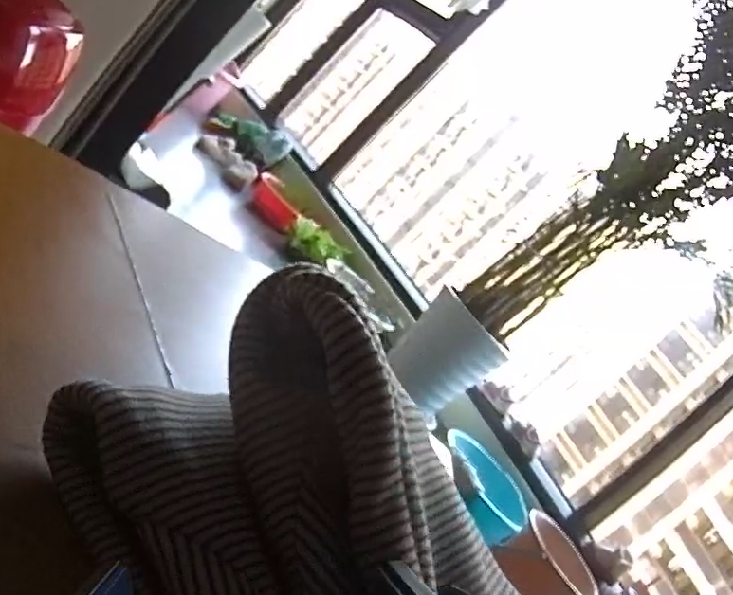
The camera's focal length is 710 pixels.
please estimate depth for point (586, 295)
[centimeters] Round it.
228 cm.
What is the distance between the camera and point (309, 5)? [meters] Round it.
3.90 m.
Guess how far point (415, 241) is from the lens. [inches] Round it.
115 in.
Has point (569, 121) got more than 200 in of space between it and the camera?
No.
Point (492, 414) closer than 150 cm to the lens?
No.
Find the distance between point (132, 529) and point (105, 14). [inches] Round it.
32 in.
